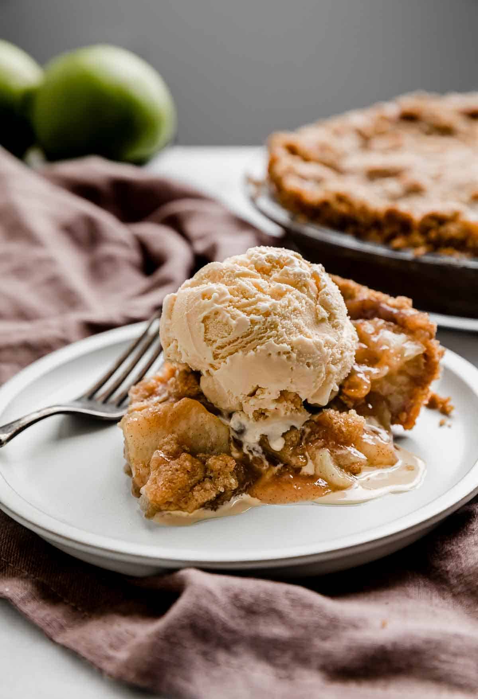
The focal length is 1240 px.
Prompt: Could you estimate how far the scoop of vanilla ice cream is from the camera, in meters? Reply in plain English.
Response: The scoop of vanilla ice cream sits 0.363 m from the camera.

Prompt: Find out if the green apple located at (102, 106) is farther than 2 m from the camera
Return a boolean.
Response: False

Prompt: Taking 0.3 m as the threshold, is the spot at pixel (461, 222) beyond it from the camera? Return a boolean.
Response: True

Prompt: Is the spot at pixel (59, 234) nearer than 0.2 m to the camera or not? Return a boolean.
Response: False

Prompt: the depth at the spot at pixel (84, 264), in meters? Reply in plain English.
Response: In camera coordinates, the spot at pixel (84, 264) has a depth of 0.556 m.

